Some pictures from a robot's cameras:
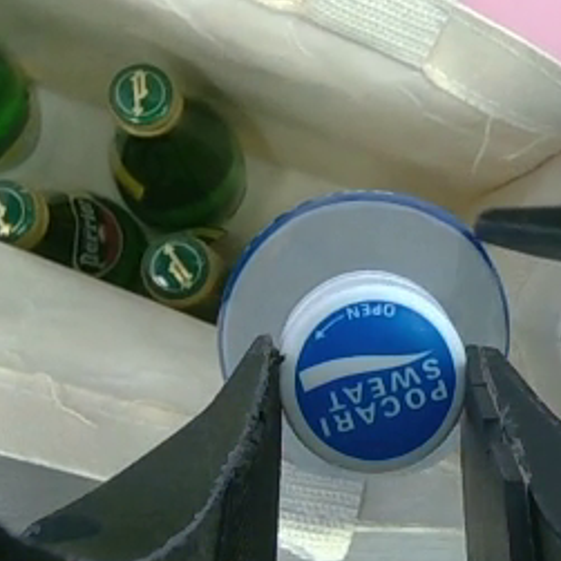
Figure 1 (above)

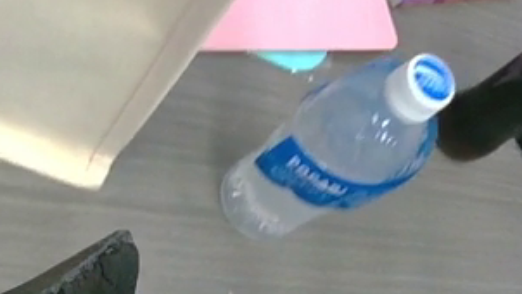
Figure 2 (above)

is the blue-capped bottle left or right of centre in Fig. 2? right
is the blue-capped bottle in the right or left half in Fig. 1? right
